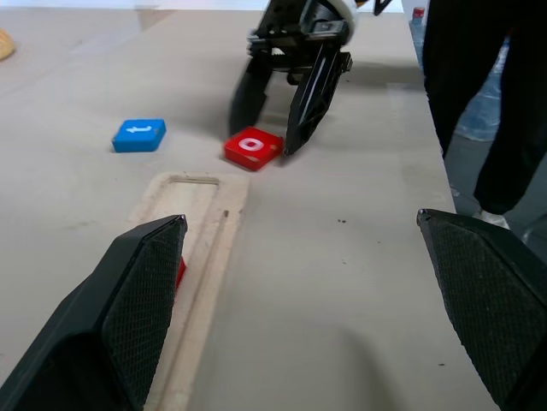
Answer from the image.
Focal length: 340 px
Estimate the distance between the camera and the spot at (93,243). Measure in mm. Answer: 175 mm
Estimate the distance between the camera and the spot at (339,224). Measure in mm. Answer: 179 mm
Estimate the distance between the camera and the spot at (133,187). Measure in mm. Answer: 209 mm
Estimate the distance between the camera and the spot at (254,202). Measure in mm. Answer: 195 mm
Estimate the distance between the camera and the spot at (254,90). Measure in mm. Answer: 254 mm
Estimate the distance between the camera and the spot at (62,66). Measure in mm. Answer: 378 mm
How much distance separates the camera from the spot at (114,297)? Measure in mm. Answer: 61 mm
